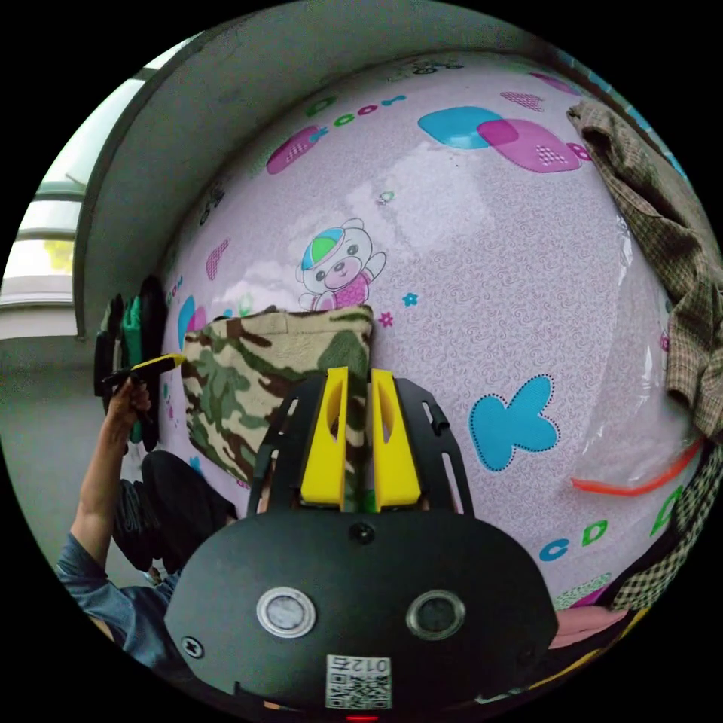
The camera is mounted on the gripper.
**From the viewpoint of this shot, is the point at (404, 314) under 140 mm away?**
No

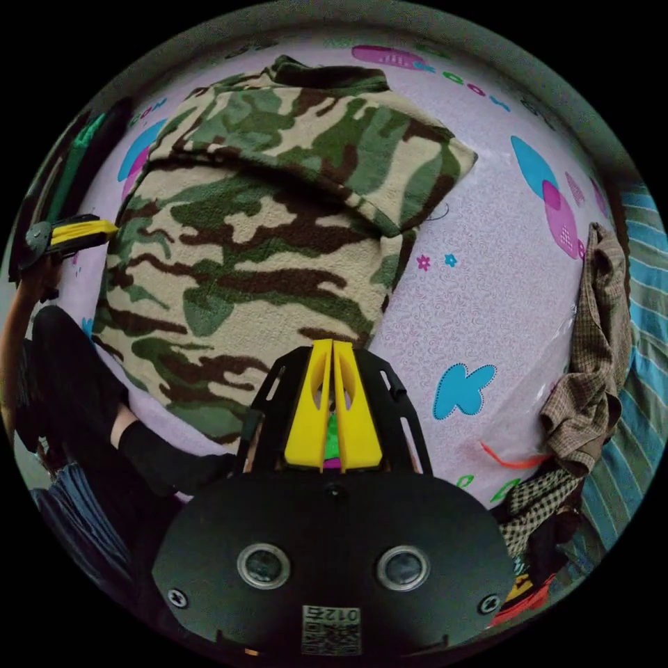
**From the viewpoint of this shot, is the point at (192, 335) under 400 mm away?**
Yes

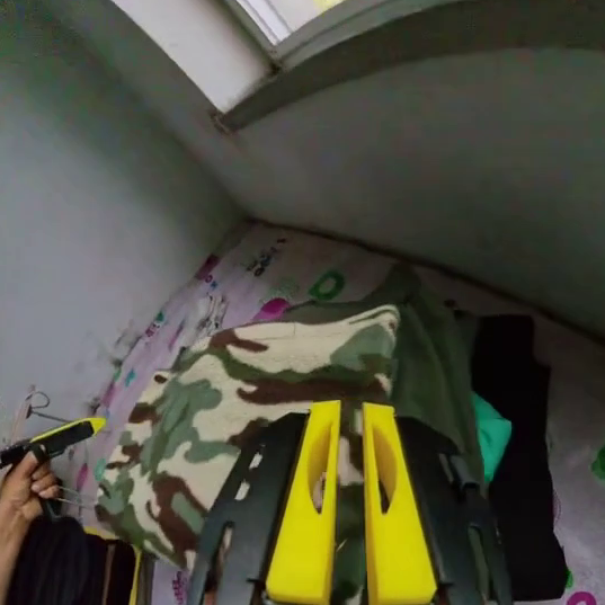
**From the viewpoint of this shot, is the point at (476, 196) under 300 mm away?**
No

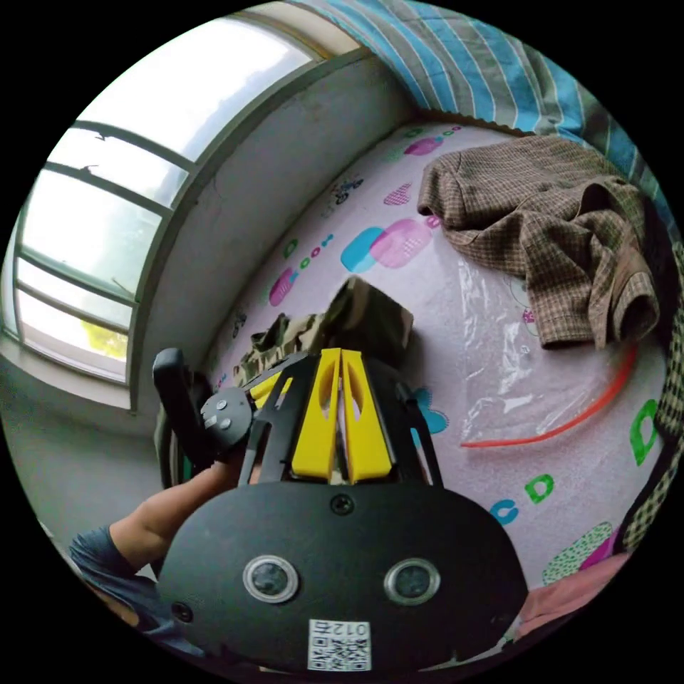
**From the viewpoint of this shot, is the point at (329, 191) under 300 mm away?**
No

